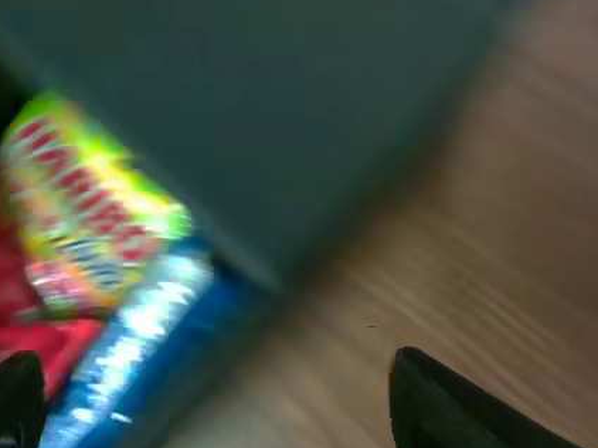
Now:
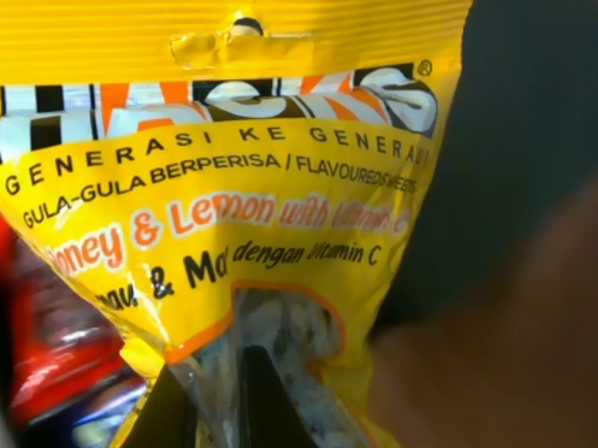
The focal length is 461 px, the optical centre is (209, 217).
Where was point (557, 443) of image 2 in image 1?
[581, 367]
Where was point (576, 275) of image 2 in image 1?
[525, 151]
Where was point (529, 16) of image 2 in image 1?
out of view
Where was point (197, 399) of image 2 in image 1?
on the gripper
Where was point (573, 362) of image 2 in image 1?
[563, 257]
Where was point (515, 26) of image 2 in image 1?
out of view
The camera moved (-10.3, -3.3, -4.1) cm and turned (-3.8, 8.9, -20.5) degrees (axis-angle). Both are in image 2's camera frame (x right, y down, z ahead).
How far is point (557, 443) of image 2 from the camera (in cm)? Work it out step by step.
Match in image 1: (581, 367)
Lens distortion: small
Without the rotation = (581, 367) rotated by (3.8, -8.9, 20.5) degrees = (410, 417)
Parallax in x = 410 - 557 = -147 px
Pixels from centre = 410 - 209 = 201 px
Depth = (focal length × move right - pixels from centre × move ahead) / parallax = (461 × (-10.3) - 201 × (-4.1)) / (-147) = (-4748.3 - (-824.1)) / (-147) = -3924.2 / (-147) = 26.7 cm
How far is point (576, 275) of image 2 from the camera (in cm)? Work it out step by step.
Match in image 1: (525, 151)
Lens distortion: small
Without the rotation = (525, 151) rotated by (3.8, -8.9, 20.5) degrees = (439, 221)
Parallax in x = 439 - 576 = -137 px
Pixels from centre = 439 - 209 = 230 px
Depth = (focal length × move right - pixels from centre × move ahead) / parallax = (461 × (-10.3) - 230 × (-4.1)) / (-137) = (-4748.3 - (-943)) / (-137) = -3805.3 / (-137) = 27.8 cm
